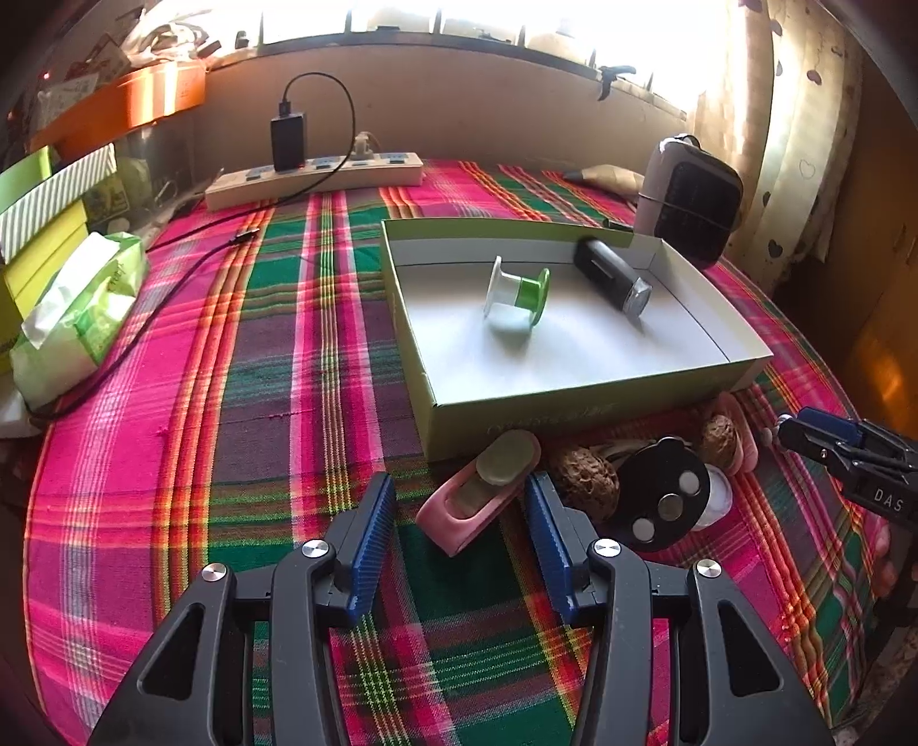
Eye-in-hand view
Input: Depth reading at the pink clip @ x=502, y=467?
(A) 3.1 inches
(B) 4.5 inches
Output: (B) 4.5 inches
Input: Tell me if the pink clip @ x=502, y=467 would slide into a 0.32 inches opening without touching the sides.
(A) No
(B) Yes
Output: (A) No
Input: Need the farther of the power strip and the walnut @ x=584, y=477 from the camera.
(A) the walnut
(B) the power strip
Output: (B) the power strip
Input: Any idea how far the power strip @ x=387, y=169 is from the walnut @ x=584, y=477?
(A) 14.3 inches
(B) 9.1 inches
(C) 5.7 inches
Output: (A) 14.3 inches
